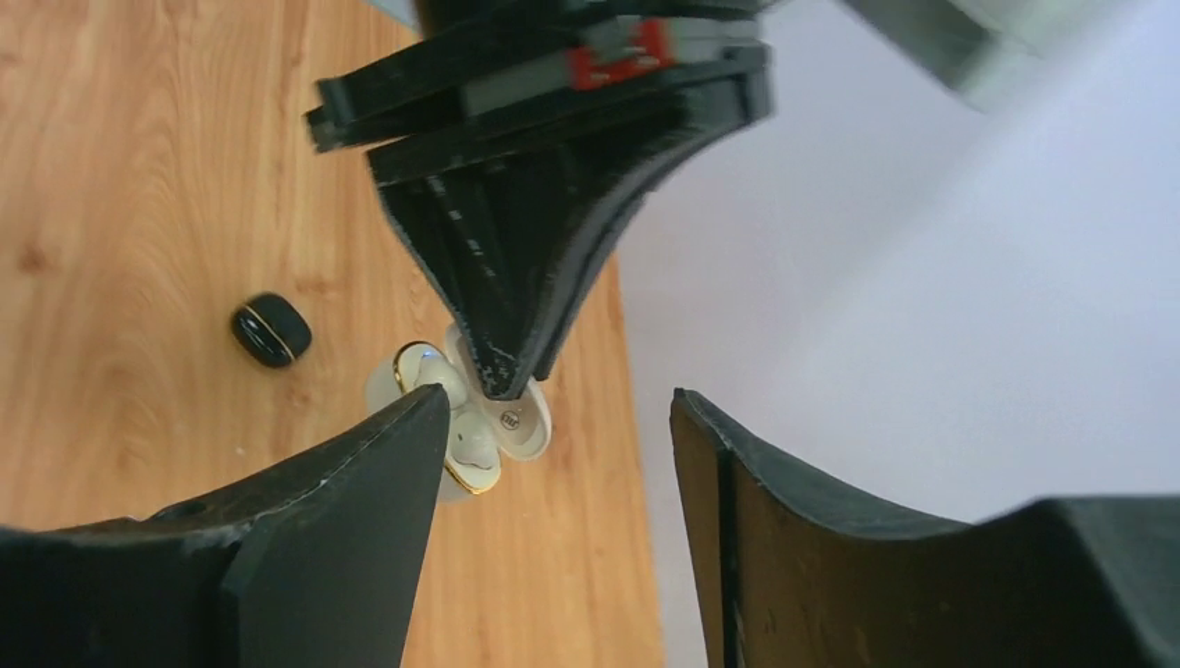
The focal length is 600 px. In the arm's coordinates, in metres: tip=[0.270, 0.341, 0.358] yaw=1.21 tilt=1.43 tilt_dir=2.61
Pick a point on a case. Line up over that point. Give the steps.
Case: at (475, 451)
Spot straight below the gripper: (127, 532)
Gap right in the picture ≈ 0.013 m
Gap up in the picture ≈ -0.001 m
Picture right, in the arm's axes = (cos(yaw), sin(yaw)) = (cos(1.21), sin(1.21)) = (0.353, 0.936)
Picture up, in the arm's axes = (-sin(yaw), cos(yaw)) = (-0.936, 0.353)
Move = gap right × picture right + gap up × picture up = 0.013 × (0.353, 0.936) + (-0.001) × (-0.936, 0.353) = (0.006, 0.012) m
Target = tip + move = (0.270, 0.341) + (0.006, 0.012) = (0.276, 0.353) m
Length of the move = √(0.006² + 0.012²) = 0.013 m
Lined up to begin with (within 0.02 m)? 0.013 < 0.02, so yes
